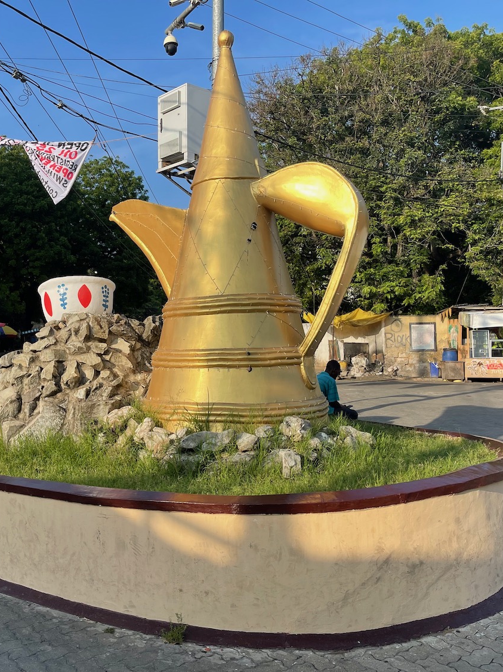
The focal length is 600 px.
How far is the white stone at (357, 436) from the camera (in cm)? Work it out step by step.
Edge pixels: (338, 431), (375, 440)
Physical size ≈ 29.0 cm
Apparent size = √((375 − 338)² + (440 − 431)²) = 38 px
Depth = focal length × physical size / apparent size = 600 × 29.0 / 38 = 457.9 cm
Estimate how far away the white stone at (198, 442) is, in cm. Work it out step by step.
Edge pixels: (180, 442), (223, 443)
Physical size ≈ 30.9 cm
Apparent size = √((223 − 180)² + (443 − 442)²) = 43 px
Depth = focal length × physical size / apparent size = 600 × 30.9 / 43 = 431.2 cm
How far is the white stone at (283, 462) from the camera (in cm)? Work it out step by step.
Edge pixels: (264, 463), (301, 463)
Physical size ≈ 24.8 cm
Apparent size = 301 − 264 = 37 px
Depth = focal length × physical size / apparent size = 600 × 24.8 / 37 = 402.2 cm
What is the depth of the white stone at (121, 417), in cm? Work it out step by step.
Edge pixels: (107, 425), (132, 407)
Physical size ≈ 25.7 cm
Apparent size = √((132 − 107)² + (425 − 407)²) = 31 px
Depth = focal length × physical size / apparent size = 600 × 25.7 / 31 = 497.4 cm
